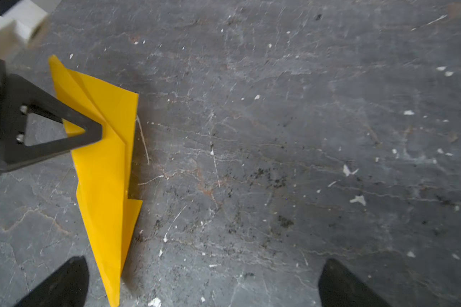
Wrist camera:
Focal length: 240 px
**Question:** If the gripper moves 29 centimetres in the direction it points, is it still short of the curved yellow paper near (100,100), or not?
**Answer:** no

**Question:** The curved yellow paper near (100,100), left or right of the fingertips, and how much, in centimeters?
**Answer:** left: 10.7 centimetres

